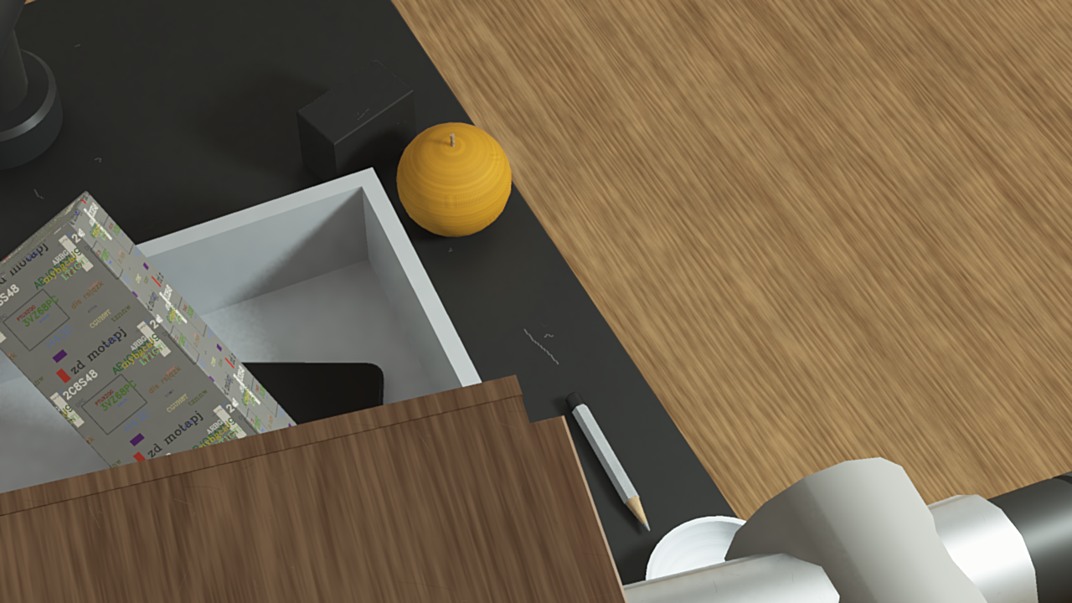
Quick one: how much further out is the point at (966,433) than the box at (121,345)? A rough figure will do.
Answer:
~4 feet
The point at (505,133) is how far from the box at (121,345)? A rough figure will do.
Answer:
~5 feet
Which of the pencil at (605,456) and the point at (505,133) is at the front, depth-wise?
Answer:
The pencil at (605,456)
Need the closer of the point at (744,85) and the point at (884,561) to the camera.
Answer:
The point at (884,561)
